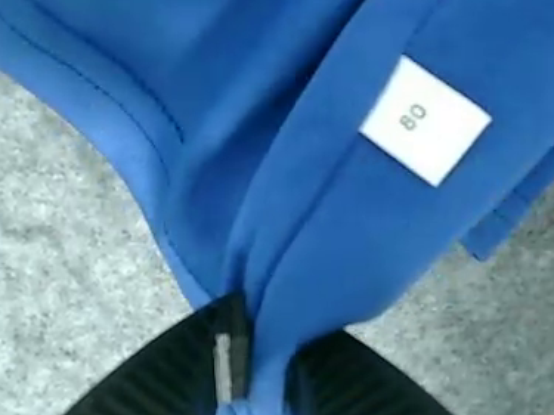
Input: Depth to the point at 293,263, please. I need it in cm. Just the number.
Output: 12.3
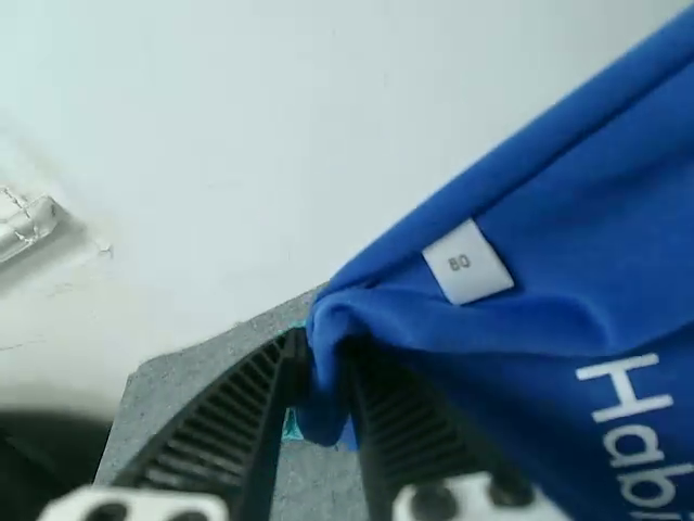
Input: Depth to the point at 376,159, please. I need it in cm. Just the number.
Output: 55.4
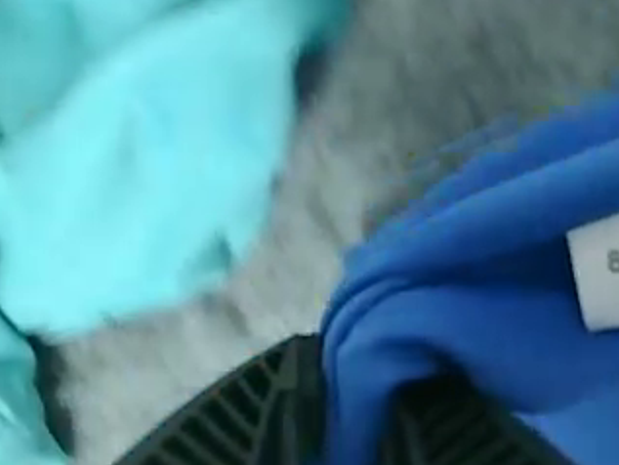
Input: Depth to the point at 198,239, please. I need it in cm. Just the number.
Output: 19.7
